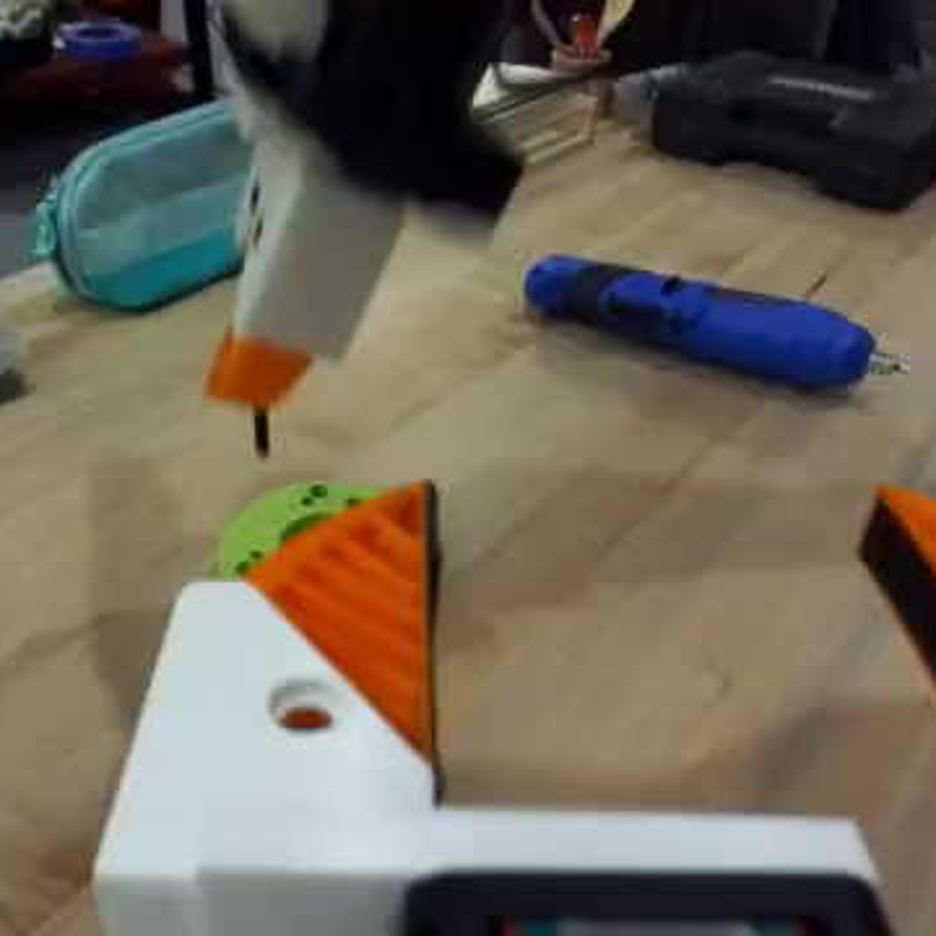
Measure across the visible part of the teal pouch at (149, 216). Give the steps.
Real size ~ 10.2 cm
Edge pixels: (117, 136), (181, 295)
Apparent size = sqrt((181 - 117)**2 + (295 - 136)**2) = 171 px
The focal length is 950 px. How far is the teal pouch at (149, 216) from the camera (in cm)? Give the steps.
Distance from the camera = focal length * real size / apparent size = 950 * 10.2 / 171 = 56.7 cm
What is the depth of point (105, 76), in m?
1.47
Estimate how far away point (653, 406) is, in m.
0.53
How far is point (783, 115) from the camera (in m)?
0.79
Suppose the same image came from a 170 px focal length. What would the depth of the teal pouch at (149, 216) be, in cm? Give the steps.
Distance from the camera = focal length * real size / apparent size = 170 * 10.2 / 171 = 10.1 cm
